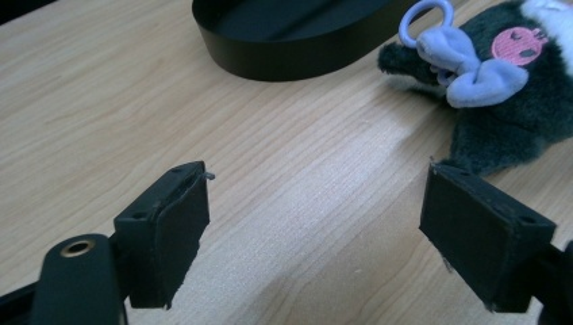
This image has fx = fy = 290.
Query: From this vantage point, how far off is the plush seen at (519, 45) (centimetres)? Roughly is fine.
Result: 12 centimetres.
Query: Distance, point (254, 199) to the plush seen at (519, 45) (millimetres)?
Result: 138 millimetres.
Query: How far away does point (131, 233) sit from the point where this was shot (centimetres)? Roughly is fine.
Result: 6 centimetres.
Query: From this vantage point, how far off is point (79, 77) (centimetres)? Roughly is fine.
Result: 25 centimetres.
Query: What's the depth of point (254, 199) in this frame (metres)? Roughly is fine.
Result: 0.15 metres.
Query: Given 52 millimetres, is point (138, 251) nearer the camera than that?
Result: No.
